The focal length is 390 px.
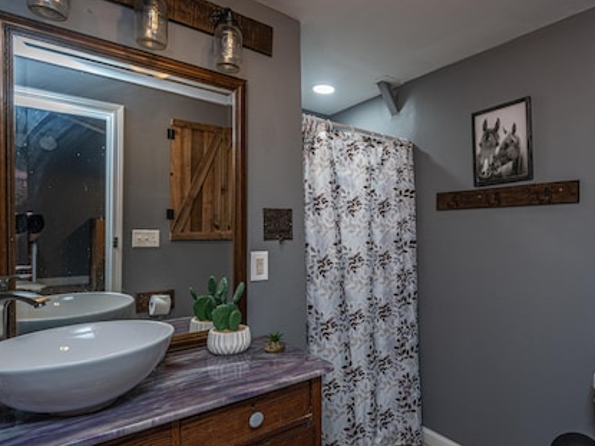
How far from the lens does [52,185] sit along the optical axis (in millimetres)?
1433

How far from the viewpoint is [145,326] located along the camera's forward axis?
4.51 ft

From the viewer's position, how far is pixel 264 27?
1.85 m

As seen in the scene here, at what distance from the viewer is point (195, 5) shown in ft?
5.55

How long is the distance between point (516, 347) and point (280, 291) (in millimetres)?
1272

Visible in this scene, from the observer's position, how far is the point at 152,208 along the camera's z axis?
63.2 inches

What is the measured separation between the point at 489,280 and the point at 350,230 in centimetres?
83

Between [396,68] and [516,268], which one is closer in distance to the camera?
[516,268]

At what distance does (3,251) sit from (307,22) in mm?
1534

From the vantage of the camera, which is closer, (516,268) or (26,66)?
(26,66)

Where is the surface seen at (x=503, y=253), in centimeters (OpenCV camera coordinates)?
(112, 16, 196)

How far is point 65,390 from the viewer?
955mm

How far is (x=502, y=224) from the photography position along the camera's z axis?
6.48ft

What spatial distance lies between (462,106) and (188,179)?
5.19 ft

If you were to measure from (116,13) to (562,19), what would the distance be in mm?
1891

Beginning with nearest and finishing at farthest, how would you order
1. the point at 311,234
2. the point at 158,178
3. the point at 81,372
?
the point at 81,372 → the point at 158,178 → the point at 311,234

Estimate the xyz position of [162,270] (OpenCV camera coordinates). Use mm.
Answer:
(-506, 191, 1616)

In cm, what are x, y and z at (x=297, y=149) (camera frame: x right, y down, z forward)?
(2, -34, 192)

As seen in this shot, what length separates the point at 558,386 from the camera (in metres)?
1.68

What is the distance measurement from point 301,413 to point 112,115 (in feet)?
4.09

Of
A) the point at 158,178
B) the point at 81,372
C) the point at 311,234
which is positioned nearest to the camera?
the point at 81,372

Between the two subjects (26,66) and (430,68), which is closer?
(26,66)

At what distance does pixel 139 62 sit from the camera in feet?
5.20
